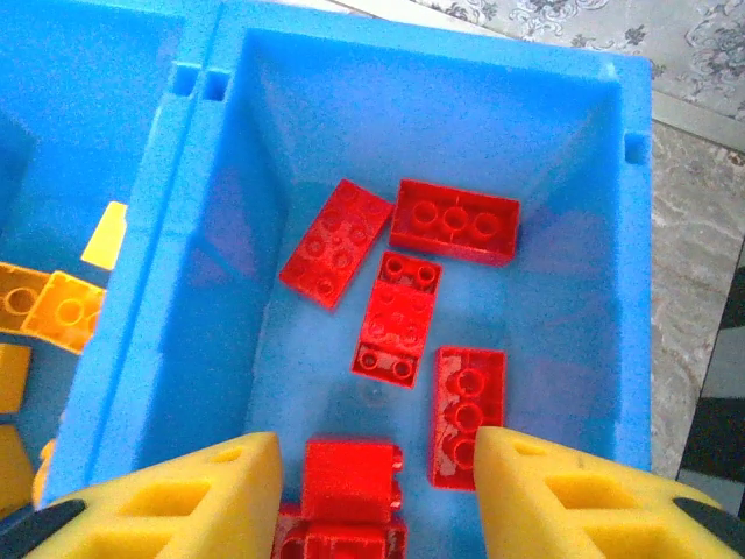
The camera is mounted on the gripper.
1. If this photo were flipped top-to-bottom, would the red rectangular plastic lego brick @ (438, 220) appear to the right or left of the yellow lego @ (63, 317)?
Options: left | right
right
2. To line the yellow lego @ (63, 317) up vertically with the red rectangular plastic lego brick @ (438, 220) in the picture, must the yellow lego @ (63, 317) slide to the right?
Options: no | yes
yes
3. Viewing this photo on a small screen that starts at the top and scrolls down, which of the yellow brick @ (14, 355) or the red rectangular plastic lego brick @ (438, 220) comes into view last?
Options: the yellow brick | the red rectangular plastic lego brick
the yellow brick
4. Would nudging the yellow brick @ (14, 355) a little to the right in the camera's view make the gap between the yellow brick @ (14, 355) and the gripper smaller or larger?
Options: larger | smaller
smaller
